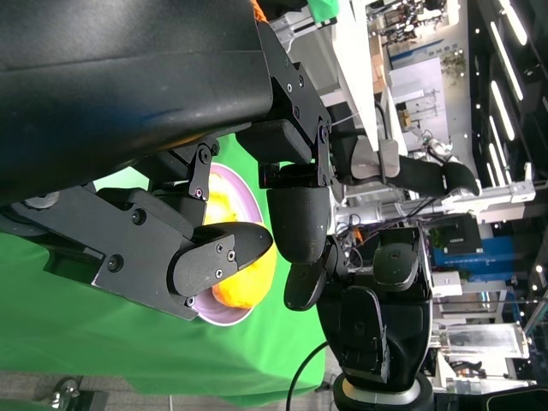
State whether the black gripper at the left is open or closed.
Open

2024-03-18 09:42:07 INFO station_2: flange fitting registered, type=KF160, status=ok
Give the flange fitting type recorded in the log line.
The recorded flange fitting type is KF160.

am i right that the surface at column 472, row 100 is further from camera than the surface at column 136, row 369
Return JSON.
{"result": true}

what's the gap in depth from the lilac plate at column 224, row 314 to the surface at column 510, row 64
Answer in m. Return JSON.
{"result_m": 4.49}

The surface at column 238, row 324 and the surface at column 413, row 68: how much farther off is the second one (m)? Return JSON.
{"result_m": 4.96}

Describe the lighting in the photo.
Bright indoor lighting

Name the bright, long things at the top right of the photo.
Ceiling lights

